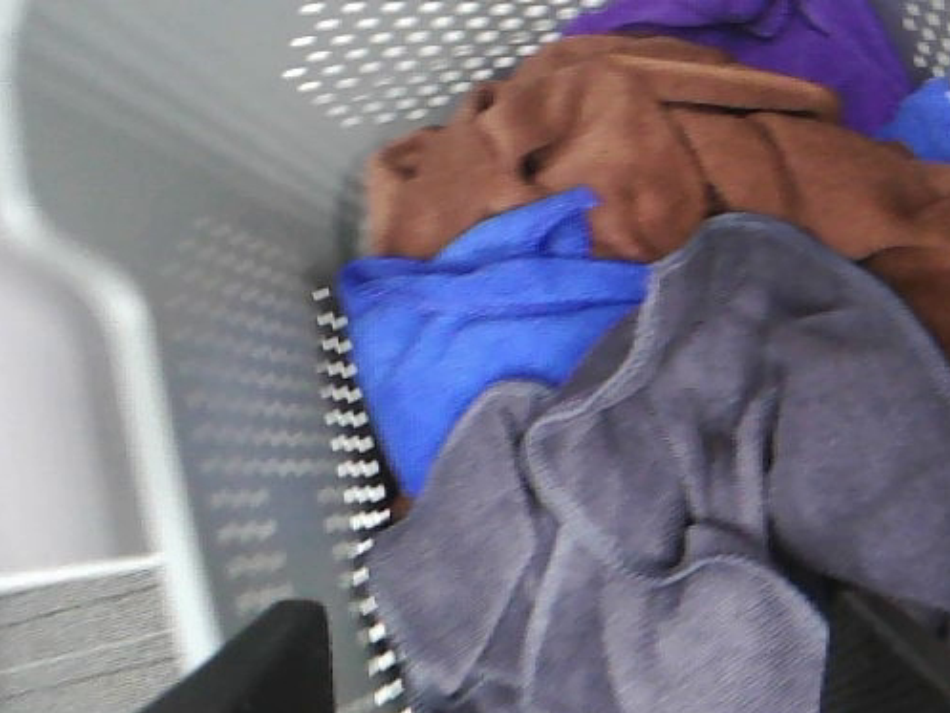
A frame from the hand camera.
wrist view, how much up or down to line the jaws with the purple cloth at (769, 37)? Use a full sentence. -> To line the gripper up with the purple cloth at (769, 37) in its own frame, it must move 7.9 centimetres up.
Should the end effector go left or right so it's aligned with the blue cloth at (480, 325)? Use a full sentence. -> The lateral correction needed for the blue cloth at (480, 325) is to the left.
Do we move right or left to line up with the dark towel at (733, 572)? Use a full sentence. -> In this image, the dark towel at (733, 572) sits on the gripper's right.
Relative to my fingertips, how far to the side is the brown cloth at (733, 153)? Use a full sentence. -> Laterally, the brown cloth at (733, 153) lies away from the gripper tips by 5.8 centimetres to the right.
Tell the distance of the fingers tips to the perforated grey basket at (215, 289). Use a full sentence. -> Right now, the perforated grey basket at (215, 289) is 23.3 centimetres from the gripper tips.
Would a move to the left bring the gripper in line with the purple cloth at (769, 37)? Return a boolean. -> false
